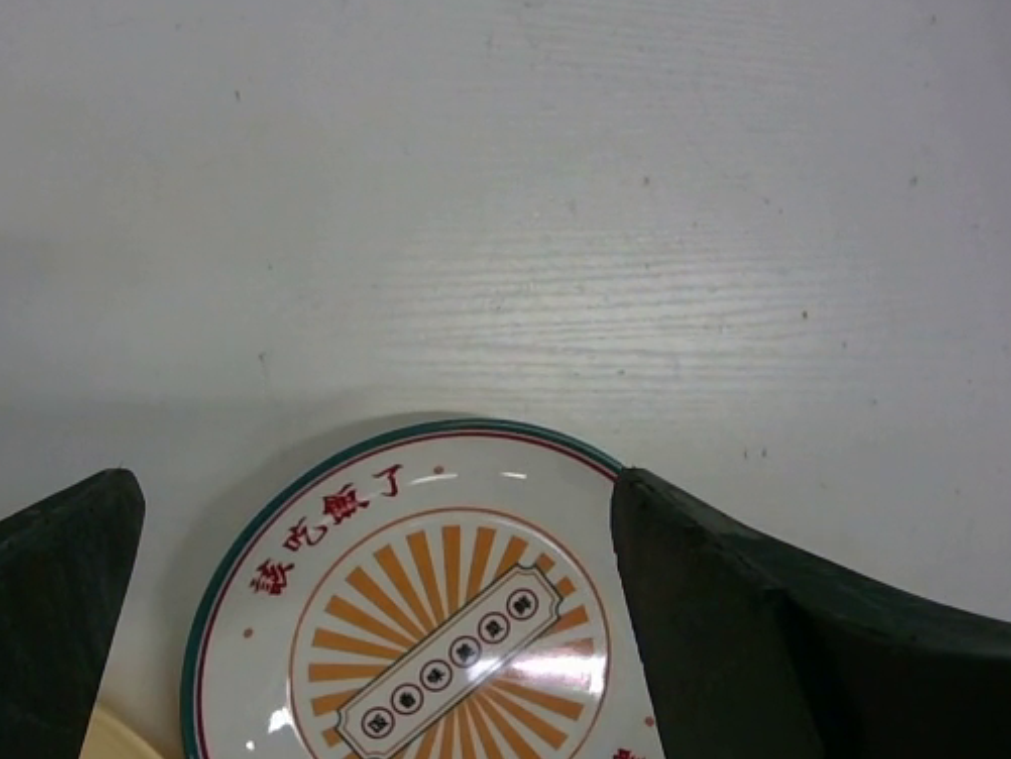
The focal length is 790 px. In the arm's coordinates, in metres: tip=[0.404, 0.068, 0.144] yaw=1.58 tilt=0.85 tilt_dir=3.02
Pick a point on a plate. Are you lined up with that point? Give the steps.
Plate: at (416, 689)
Spot straight below the gripper: (330, 428)
Error right in the image ≈ 0.031 m
Error up in the image ≈ -0.098 m
Image right, in the arm's axes = (cos(yaw), sin(yaw)) = (cos(1.58), sin(1.58)) = (-0.009, 1.000)
Image up, in the arm's axes = (-sin(yaw), cos(yaw)) = (-1.000, -0.009)
Move = error right * image right + error up * image up = 0.031 * (-0.009, 1.000) + (-0.098) * (-1.000, -0.009) = (0.098, 0.032) m
Goal = tip + move = (0.404, 0.068) + (0.098, 0.032) = (0.502, 0.100) m
Distance to move = sqrt(0.098^2 + 0.032^2) = 0.103 m
Lined up (within 0.02 m)? 0.103 >= 0.02, so no
